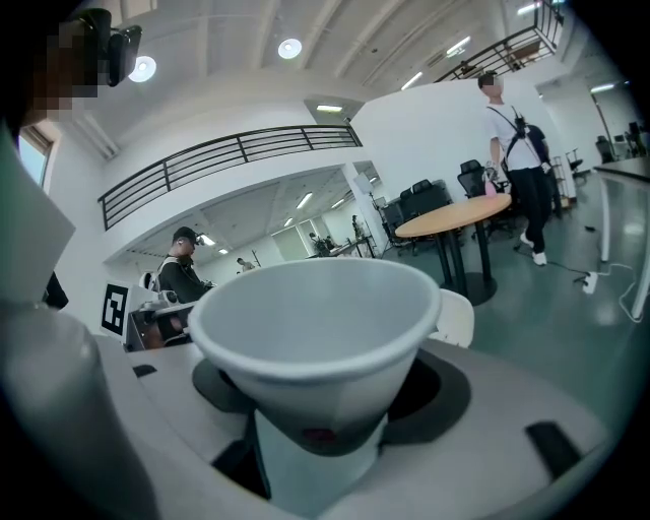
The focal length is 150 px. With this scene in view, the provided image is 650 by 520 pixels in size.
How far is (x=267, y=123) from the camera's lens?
271.5 centimetres

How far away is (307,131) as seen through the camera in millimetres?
3108

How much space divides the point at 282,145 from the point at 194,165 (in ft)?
5.935

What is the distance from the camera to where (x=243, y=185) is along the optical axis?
231.4 centimetres

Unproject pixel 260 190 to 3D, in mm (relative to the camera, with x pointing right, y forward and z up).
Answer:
(-1482, 3141, 1506)

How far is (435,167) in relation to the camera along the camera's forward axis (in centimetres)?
239.6

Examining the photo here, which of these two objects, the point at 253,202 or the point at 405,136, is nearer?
the point at 405,136

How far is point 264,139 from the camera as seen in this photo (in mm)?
2630

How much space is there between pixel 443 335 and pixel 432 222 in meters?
0.784

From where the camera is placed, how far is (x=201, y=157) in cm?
208.6

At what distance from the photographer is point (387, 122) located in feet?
8.735

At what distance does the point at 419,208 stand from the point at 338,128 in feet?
10.554

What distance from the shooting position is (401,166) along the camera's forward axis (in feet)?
9.806

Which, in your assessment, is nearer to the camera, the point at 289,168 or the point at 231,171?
the point at 231,171

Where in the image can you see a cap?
(184, 233)

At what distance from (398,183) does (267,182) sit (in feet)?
9.636

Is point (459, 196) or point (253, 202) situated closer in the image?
point (459, 196)

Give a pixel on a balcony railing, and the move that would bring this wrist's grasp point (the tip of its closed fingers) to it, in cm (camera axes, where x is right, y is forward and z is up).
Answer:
(235,153), offset (-175.5, 227.1, 205.3)

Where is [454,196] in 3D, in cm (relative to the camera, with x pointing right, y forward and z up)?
(245.7, 233.3, 117.0)
